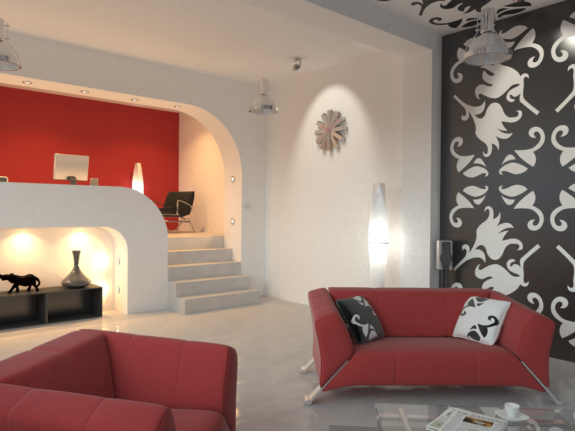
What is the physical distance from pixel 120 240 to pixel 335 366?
14.1 ft

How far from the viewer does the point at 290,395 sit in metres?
3.85

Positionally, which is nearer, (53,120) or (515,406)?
(515,406)

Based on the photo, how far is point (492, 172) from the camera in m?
5.39

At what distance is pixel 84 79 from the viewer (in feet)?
21.0

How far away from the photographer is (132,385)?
2.70 m

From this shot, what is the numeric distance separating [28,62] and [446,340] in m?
5.58

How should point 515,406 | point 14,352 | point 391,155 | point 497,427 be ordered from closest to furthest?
point 497,427 → point 515,406 → point 14,352 → point 391,155

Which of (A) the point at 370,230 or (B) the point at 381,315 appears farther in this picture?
(A) the point at 370,230

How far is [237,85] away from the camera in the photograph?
7.95 m

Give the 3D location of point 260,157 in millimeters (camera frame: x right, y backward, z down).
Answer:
(-453, -8276, -966)

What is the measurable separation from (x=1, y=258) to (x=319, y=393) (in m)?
4.53

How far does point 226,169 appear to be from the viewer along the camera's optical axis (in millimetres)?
8370

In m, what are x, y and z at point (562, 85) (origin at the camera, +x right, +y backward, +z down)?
(2.69, -4.86, -1.27)

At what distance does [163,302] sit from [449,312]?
14.1 feet

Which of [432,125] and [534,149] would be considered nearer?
[534,149]

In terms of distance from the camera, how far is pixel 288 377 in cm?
428

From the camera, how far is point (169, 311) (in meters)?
6.99

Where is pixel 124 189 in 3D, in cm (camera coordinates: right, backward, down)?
(-221, -676, -35)

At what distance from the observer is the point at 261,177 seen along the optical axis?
8.29m

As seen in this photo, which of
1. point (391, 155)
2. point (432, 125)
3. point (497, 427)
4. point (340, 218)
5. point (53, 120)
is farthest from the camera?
point (53, 120)

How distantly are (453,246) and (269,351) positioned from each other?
7.97 ft

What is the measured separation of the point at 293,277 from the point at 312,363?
138 inches
